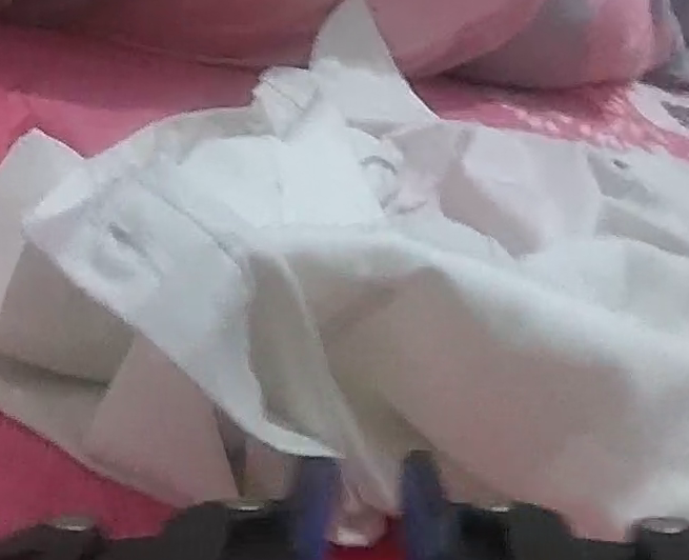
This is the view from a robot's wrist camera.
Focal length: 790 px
How much more distant than the spot at pixel (39, 338) is the spot at pixel (353, 48)?
=> 259 millimetres.
between the spot at pixel (666, 65) and the spot at pixel (198, 486) which is further from camera
=> The spot at pixel (666, 65).
How far is the spot at pixel (18, 10) from where the picture was taken?
=> 447 millimetres.
Work out which of the spot at pixel (511, 26) and the spot at pixel (4, 285) is closer to the camera.
=> The spot at pixel (4, 285).
